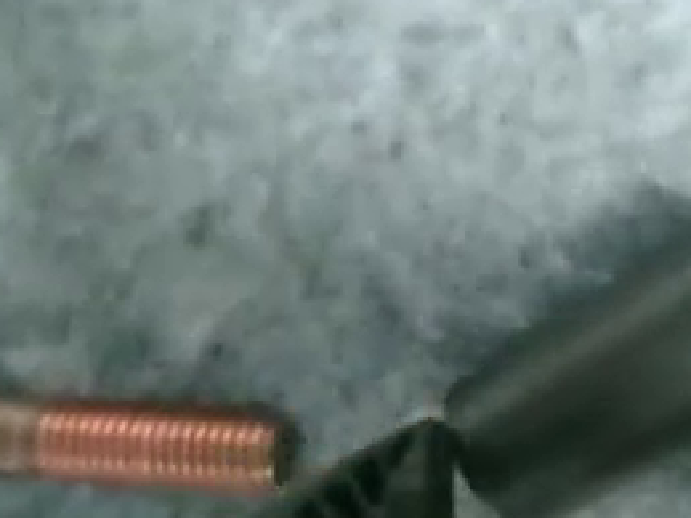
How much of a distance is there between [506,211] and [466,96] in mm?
12

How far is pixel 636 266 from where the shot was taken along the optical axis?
11.7 centimetres

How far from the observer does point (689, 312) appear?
10.8 centimetres

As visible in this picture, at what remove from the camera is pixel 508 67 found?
0.120 meters

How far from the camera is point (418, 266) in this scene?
128 millimetres

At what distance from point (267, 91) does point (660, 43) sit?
0.042 meters

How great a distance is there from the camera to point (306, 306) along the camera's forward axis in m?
0.134

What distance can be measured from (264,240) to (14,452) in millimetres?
36

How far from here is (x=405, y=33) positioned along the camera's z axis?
123mm

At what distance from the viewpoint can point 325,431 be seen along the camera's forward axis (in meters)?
0.136

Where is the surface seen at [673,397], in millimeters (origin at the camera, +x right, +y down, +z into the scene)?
(31, 13, 111)

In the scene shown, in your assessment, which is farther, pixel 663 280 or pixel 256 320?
pixel 256 320

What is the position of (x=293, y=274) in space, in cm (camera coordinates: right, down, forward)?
(-0.6, 0.2, 13.3)

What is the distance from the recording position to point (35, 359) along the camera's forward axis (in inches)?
5.78

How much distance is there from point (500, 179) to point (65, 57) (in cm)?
5.0

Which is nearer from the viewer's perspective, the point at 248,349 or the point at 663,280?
the point at 663,280

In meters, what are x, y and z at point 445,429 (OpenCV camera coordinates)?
(0.010, 0.018, 0.125)

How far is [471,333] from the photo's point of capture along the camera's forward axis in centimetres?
12.7

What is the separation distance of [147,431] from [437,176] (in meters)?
0.043
